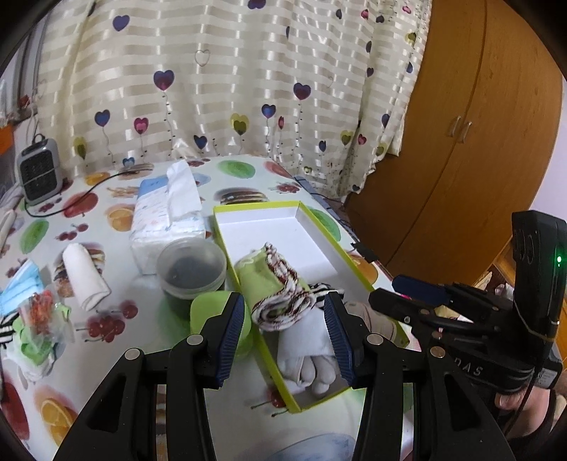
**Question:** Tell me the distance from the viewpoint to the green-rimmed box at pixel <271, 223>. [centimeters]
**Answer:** roughly 35.4 centimeters

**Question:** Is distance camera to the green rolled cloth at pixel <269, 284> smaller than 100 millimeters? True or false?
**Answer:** false

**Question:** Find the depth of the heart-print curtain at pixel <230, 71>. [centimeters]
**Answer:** roughly 47.0 centimeters

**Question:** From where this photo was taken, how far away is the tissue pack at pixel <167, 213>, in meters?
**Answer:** roughly 0.211 meters

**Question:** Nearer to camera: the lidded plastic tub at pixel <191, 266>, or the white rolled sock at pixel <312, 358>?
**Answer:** the white rolled sock

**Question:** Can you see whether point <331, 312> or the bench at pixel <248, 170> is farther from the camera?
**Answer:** the bench at pixel <248, 170>

